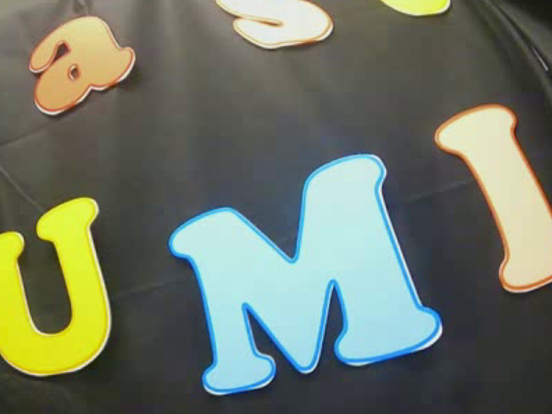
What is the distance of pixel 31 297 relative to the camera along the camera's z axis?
62.4 centimetres

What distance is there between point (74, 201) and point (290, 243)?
357 mm

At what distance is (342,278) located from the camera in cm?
58.5

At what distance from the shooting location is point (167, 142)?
69.4cm

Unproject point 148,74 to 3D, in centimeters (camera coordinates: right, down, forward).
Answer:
(-19.9, -26.8, 74.8)

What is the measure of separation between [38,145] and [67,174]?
0.103m

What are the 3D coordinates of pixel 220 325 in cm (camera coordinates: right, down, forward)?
(-7.0, 17.7, 57.9)

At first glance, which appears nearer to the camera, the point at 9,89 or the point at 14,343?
the point at 14,343

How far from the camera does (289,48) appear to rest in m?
0.735

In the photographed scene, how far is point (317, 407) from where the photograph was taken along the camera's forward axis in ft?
1.727

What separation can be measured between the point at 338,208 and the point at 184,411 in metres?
0.373

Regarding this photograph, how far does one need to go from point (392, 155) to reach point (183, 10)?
48.5cm

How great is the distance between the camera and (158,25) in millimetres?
788

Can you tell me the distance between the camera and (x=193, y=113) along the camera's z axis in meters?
0.708

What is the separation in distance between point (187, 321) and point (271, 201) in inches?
8.77

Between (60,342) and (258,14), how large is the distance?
736 millimetres

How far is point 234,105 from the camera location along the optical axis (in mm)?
704

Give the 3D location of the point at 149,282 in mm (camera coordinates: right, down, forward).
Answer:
(-181, 123, 615)

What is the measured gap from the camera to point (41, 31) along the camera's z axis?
824 millimetres

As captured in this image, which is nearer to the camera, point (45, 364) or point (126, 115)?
point (45, 364)
